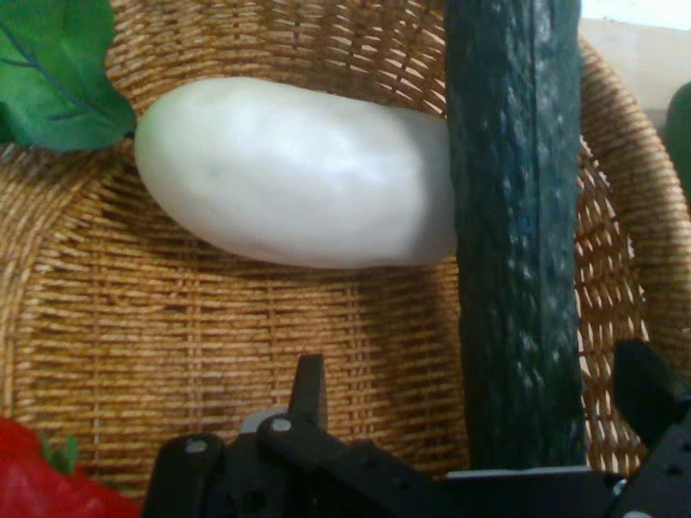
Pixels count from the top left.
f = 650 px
[request] How much farther off is the surface at (647, 62) than the surface at (357, 326)? Roughly is fine.
[reply] 5 cm.
[request] The surface at (570, 366) vs the surface at (150, 407): is the first one nearer the camera? Answer yes or no.
[reply] Yes.
[request] How do the surface at (322, 177) and the surface at (410, 397) compare, which is closer to the camera?
[reply] The surface at (322, 177).
[request] Checking: how far is the surface at (614, 179) from my camera right now? Roughly is fine.
[reply] 21 cm.
[request] Between the surface at (570, 366) and the surface at (150, 407), what's the distance? Roughly is fine.
[reply] 14 cm.
